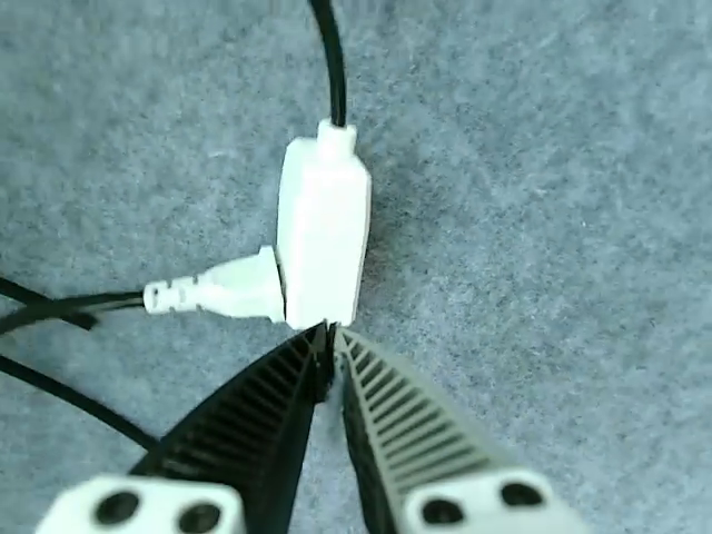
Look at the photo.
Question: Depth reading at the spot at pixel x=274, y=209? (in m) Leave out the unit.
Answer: 0.160

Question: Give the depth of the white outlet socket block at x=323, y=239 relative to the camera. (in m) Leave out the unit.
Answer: 0.137

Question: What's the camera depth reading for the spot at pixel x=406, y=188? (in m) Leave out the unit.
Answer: 0.155

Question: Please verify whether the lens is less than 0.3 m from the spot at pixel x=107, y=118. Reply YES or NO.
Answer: YES

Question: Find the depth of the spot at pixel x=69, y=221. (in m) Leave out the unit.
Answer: 0.165

